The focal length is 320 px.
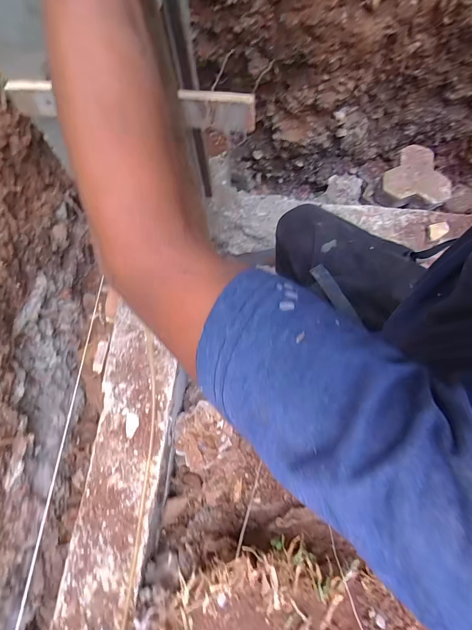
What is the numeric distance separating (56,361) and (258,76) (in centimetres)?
85.4

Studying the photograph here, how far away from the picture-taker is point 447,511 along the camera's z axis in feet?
0.325

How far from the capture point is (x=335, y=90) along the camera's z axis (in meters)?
0.797

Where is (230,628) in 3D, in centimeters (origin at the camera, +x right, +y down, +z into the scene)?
(-0.7, 40.8, 41.9)

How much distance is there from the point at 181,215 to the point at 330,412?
0.121m

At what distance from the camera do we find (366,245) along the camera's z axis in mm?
550

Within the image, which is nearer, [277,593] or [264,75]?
[277,593]

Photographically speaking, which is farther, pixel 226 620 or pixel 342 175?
pixel 342 175

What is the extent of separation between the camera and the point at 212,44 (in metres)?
0.717

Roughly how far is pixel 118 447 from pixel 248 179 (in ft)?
2.924

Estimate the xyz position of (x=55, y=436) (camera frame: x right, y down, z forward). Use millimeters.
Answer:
(-437, 295, 781)

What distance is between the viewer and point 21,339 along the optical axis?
0.744 metres

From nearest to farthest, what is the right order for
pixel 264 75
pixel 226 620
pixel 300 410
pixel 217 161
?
pixel 300 410, pixel 226 620, pixel 264 75, pixel 217 161

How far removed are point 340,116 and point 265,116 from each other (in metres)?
0.201

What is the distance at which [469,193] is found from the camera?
3.072 ft

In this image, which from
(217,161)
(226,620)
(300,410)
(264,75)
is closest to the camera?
(300,410)

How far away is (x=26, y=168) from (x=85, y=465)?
0.723 metres

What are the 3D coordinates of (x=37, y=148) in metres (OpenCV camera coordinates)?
(-0.446, -0.373, 0.723)

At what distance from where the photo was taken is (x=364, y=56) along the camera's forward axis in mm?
735

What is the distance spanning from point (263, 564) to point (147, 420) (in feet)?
1.159

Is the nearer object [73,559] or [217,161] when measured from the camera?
[73,559]

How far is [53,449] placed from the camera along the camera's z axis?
2.511 ft

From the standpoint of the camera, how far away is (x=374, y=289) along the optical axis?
0.535m
